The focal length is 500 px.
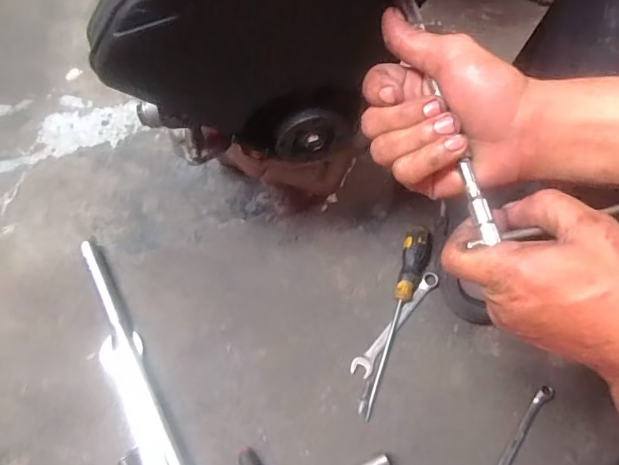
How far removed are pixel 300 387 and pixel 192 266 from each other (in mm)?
204

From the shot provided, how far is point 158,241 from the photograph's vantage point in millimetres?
652

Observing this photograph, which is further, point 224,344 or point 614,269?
point 224,344

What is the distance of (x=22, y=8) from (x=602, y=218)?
97.6 cm

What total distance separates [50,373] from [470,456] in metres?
0.488

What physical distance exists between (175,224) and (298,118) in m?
0.288

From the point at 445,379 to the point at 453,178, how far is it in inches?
14.38

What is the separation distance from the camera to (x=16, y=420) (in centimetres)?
55.5

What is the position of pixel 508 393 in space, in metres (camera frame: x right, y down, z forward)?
(0.240, 0.193, 0.596)

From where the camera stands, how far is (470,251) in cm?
28.5

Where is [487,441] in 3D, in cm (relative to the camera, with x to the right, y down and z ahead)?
(20.3, 23.9, 56.6)

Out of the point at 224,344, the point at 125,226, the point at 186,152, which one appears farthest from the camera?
the point at 125,226

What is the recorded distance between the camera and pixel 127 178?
27.27 inches

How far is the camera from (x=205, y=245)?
25.61 inches

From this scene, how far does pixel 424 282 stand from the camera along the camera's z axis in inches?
25.29

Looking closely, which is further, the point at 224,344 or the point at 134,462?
the point at 224,344

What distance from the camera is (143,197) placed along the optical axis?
684 millimetres

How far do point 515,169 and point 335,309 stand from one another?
1.222ft

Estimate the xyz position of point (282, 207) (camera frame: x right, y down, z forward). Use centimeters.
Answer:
(-3.7, -3.4, 68.4)

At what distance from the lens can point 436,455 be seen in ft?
1.820

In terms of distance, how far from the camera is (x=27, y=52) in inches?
31.66

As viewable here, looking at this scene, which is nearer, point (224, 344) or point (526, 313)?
point (526, 313)

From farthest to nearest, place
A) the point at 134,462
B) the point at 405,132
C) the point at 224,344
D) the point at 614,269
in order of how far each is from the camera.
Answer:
the point at 224,344 > the point at 134,462 > the point at 405,132 > the point at 614,269
